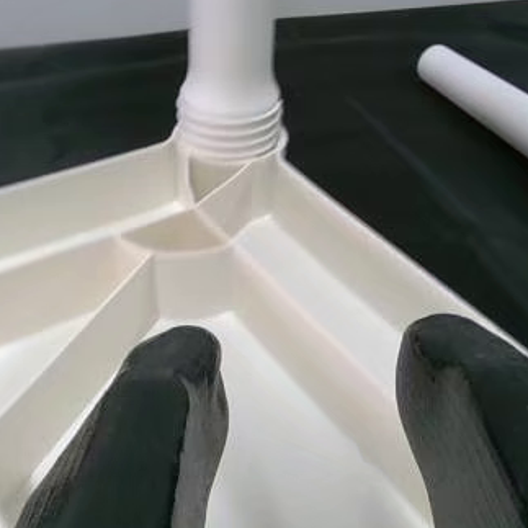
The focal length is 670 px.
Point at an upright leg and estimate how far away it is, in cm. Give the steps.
Position in the image: (228, 12)
Edges: (188, 38), (273, 38)
Span in the image = 273 - 188 = 85 px
Physical span ≈ 3.4 cm
Depth = focal length · physical span / span in the image = 670 · 3.4 / 85 = 26.8 cm
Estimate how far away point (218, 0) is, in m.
0.249
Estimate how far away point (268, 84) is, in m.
0.276
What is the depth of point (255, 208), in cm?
30.0
